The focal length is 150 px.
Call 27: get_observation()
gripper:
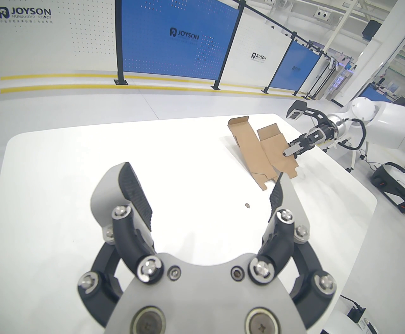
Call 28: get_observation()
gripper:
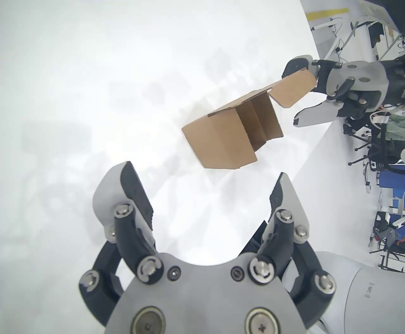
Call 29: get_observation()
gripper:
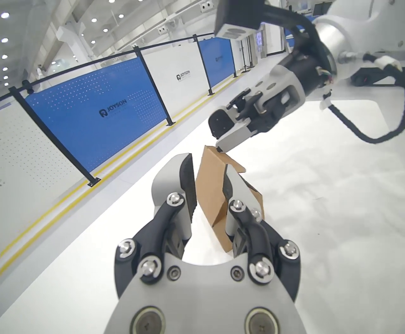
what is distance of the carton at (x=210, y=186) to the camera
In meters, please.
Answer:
0.20 m.
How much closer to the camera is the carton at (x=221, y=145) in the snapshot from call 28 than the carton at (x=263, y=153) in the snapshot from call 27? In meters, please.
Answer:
0.25 m.
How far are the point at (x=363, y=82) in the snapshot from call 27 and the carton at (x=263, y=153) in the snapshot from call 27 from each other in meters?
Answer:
5.50 m.
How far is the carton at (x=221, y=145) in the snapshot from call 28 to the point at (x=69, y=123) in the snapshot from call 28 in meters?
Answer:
0.19 m.
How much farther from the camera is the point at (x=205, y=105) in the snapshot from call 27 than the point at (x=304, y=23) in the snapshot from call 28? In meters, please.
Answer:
1.56 m.
